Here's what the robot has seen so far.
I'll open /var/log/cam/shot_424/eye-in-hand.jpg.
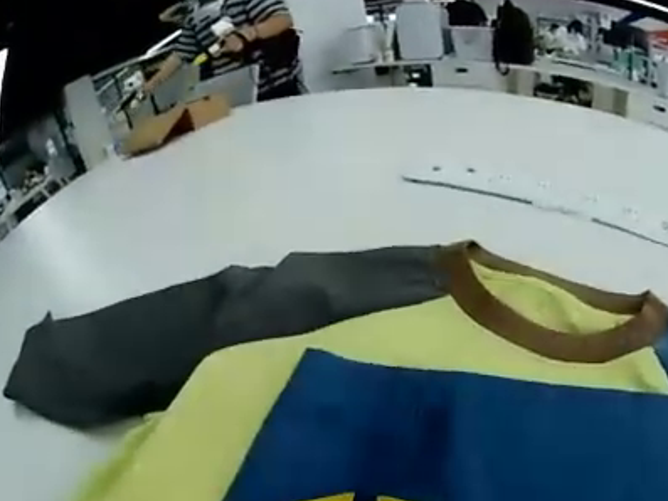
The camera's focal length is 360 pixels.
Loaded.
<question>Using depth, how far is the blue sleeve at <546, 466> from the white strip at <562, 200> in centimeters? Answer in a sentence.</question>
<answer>My estimate is 24.3 centimetres.</answer>
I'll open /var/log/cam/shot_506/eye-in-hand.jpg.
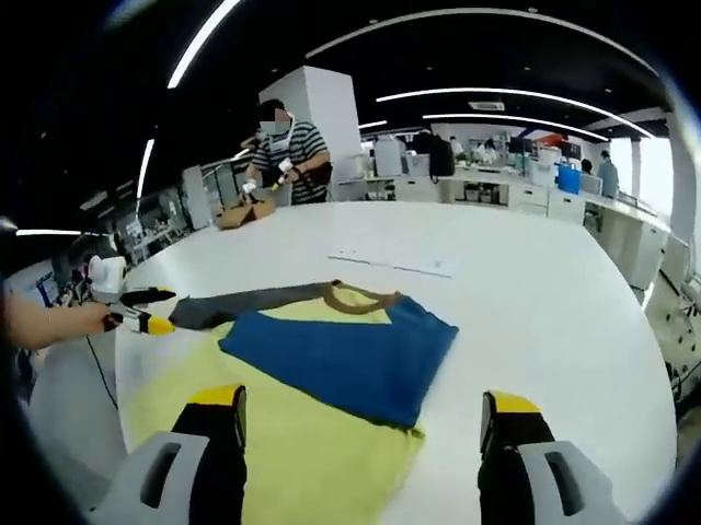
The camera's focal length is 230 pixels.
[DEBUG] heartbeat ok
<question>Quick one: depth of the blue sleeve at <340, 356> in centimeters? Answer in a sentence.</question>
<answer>The depth is 26.6 centimetres.</answer>
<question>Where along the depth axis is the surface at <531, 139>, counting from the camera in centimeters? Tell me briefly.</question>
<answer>Somewhere near 332.2 centimetres.</answer>
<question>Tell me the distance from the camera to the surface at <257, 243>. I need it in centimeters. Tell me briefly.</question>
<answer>About 76.1 centimetres.</answer>
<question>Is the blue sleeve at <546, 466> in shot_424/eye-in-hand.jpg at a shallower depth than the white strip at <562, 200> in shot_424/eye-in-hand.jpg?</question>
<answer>yes</answer>
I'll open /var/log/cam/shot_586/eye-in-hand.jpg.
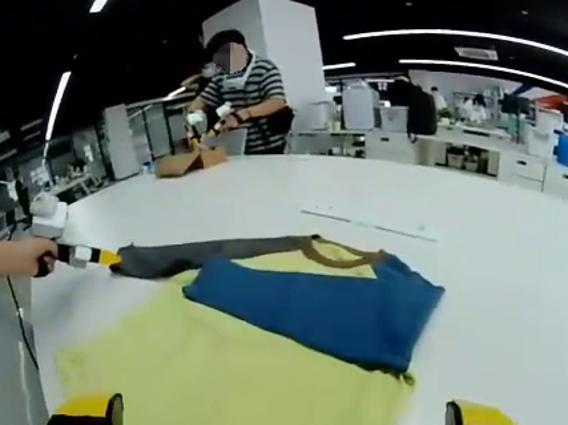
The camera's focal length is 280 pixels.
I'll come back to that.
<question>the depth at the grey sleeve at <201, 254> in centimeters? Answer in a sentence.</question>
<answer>Its depth is about 46.6 centimetres.</answer>
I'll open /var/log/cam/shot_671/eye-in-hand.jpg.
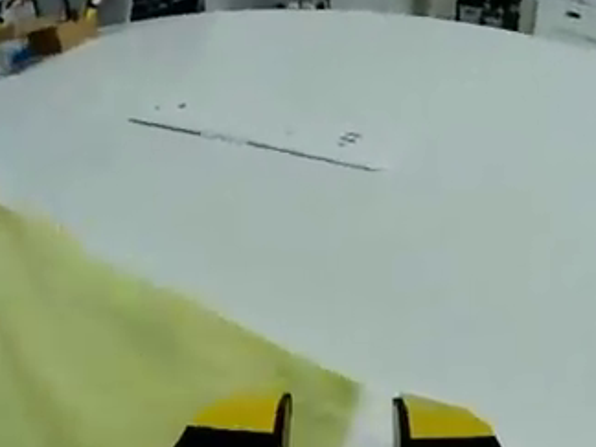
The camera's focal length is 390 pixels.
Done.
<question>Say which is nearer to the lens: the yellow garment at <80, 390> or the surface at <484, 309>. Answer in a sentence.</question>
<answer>The yellow garment at <80, 390> is closest.</answer>
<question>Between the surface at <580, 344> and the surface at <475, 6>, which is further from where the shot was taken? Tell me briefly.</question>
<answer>The surface at <475, 6>.</answer>
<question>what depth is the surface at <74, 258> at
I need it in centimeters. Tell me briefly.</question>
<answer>22.9 centimetres, roughly.</answer>
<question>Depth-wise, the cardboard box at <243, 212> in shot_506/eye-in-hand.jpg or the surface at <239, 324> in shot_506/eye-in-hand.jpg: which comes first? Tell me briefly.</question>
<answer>Going with the surface at <239, 324> in shot_506/eye-in-hand.jpg.</answer>
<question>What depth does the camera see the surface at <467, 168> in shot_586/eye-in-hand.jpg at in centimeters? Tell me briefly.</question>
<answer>389.8 centimetres from the camera.</answer>
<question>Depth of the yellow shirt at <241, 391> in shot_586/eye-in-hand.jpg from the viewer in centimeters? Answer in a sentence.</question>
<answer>That's 20.5 centimetres.</answer>
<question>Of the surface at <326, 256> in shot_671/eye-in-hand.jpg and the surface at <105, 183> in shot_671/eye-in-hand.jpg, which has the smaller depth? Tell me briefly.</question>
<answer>Should be the surface at <326, 256> in shot_671/eye-in-hand.jpg.</answer>
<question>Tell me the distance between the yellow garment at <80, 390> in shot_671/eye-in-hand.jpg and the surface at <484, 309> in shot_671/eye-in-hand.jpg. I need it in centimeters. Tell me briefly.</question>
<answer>~19.6 centimetres</answer>
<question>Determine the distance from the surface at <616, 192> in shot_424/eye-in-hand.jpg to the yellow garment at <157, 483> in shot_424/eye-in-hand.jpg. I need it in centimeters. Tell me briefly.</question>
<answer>Estimated: 41.6 centimetres.</answer>
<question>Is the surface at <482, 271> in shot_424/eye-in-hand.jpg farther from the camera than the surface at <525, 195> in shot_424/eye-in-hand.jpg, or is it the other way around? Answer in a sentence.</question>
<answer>The surface at <525, 195> in shot_424/eye-in-hand.jpg is deeper.</answer>
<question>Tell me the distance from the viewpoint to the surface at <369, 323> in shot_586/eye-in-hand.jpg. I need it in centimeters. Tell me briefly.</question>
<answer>Roughly 26.4 centimetres.</answer>
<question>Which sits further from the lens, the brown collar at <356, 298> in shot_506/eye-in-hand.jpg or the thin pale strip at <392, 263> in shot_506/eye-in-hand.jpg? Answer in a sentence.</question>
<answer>The thin pale strip is farther.</answer>
